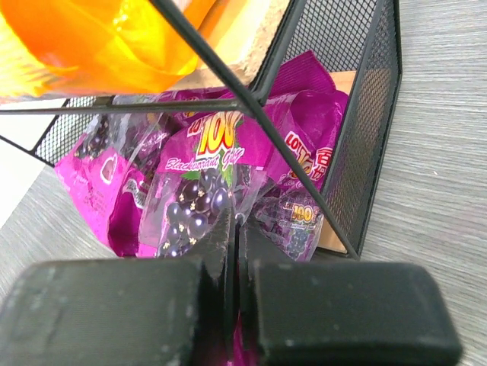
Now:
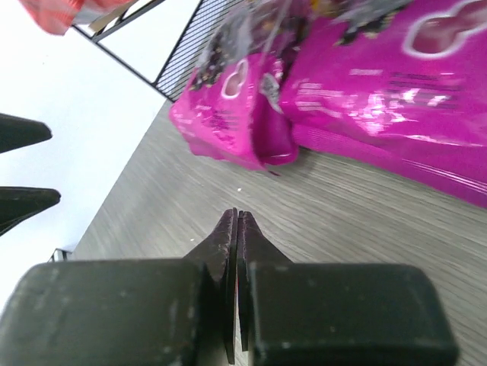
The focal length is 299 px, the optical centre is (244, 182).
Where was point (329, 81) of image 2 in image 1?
hidden
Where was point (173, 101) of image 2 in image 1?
[54, 165]
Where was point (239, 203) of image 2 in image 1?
hidden
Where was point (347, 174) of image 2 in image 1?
hidden
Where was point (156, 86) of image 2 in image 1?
[34, 153]
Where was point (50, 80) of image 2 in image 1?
out of view
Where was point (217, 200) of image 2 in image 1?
hidden
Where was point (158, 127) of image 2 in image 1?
[45, 182]
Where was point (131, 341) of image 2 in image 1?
on the gripper
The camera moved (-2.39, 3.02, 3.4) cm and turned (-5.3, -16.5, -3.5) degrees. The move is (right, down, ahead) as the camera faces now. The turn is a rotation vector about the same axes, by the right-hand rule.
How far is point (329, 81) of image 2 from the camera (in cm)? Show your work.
Same point in image 1: hidden, so can't triangulate
Depth by eye ≈ 17.0 cm
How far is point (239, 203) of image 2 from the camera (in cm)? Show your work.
Same point in image 1: hidden, so can't triangulate
Depth by eye ≈ 28.3 cm
